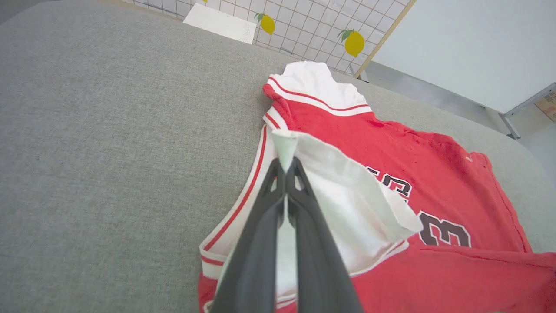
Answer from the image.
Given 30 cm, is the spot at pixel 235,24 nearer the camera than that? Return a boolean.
false
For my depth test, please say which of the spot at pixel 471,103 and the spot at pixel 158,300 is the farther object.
spot at pixel 471,103
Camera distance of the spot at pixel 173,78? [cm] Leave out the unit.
24.4
